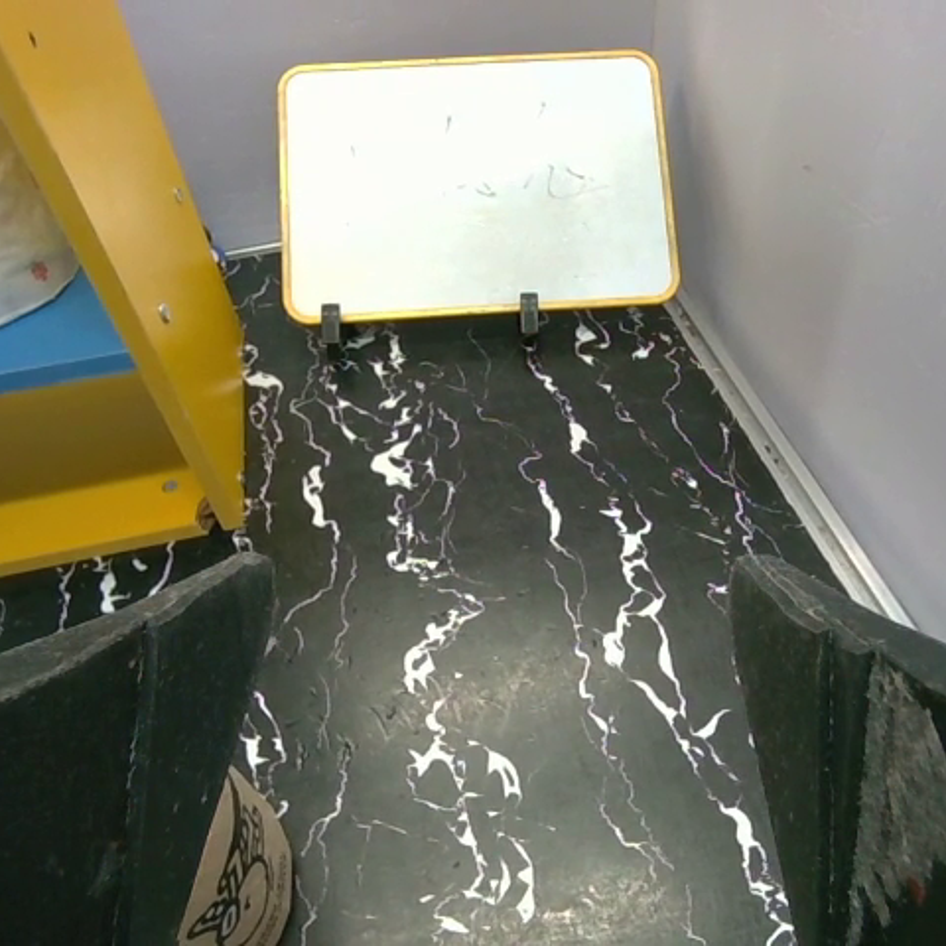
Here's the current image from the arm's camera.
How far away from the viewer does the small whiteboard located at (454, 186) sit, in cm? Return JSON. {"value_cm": 59.3}
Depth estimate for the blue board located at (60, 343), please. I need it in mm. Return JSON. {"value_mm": 377}
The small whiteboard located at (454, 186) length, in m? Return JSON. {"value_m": 0.296}
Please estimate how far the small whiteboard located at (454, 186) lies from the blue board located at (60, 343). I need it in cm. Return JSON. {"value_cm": 31.7}
